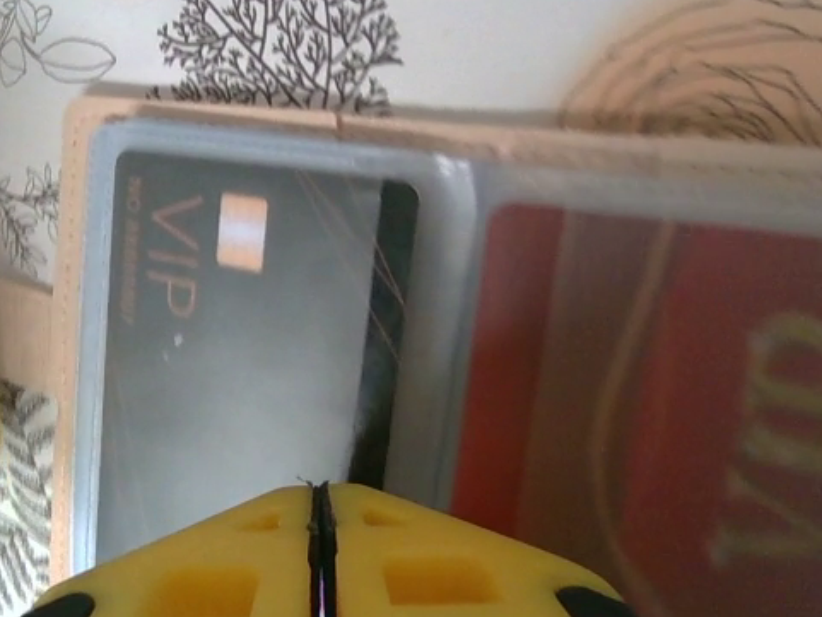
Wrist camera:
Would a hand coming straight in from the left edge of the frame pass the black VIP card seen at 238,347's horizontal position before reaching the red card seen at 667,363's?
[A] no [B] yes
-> [B] yes
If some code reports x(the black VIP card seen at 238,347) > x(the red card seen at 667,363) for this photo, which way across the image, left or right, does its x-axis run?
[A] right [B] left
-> [B] left
